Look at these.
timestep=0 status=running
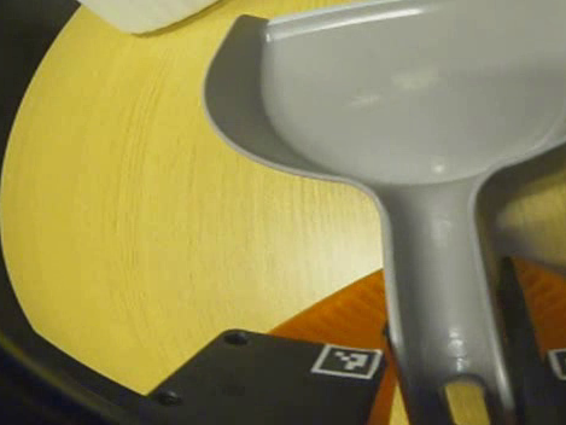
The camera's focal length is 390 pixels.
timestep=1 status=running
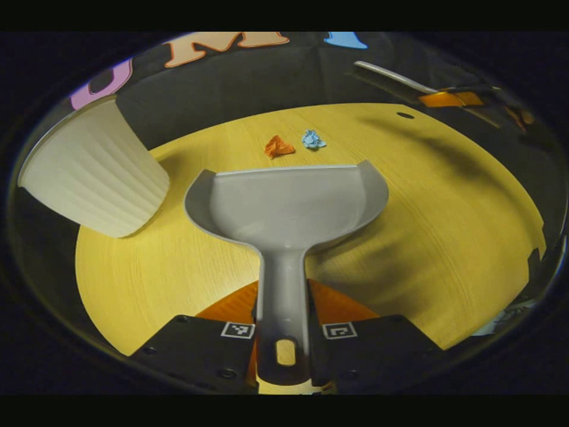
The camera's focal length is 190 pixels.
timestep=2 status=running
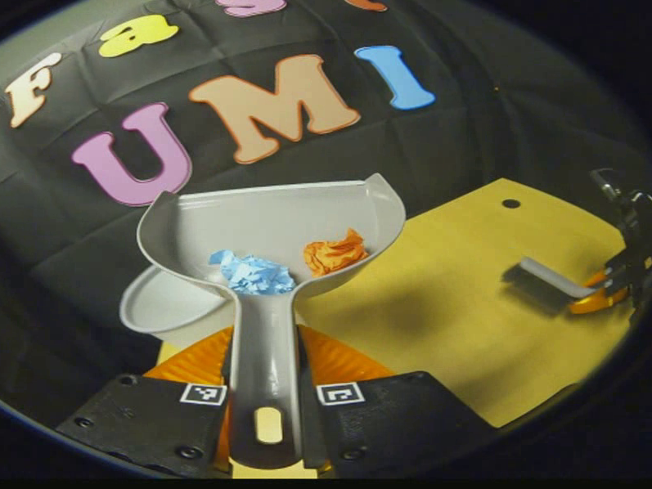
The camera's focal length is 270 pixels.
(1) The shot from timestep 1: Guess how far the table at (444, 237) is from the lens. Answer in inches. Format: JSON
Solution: {"answer_in": 7.4}
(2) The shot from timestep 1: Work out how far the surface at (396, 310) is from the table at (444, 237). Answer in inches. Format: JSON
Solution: {"answer_in": 5.2}
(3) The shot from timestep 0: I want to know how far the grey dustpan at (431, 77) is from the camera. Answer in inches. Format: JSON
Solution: {"answer_in": 6.7}
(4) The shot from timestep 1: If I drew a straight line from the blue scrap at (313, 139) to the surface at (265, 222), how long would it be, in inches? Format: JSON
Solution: {"answer_in": 9.1}
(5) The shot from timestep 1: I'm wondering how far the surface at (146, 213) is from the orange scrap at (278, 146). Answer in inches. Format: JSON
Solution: {"answer_in": 11.0}
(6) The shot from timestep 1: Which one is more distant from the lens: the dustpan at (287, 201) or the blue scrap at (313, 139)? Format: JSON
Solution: {"answer": "blue scrap"}
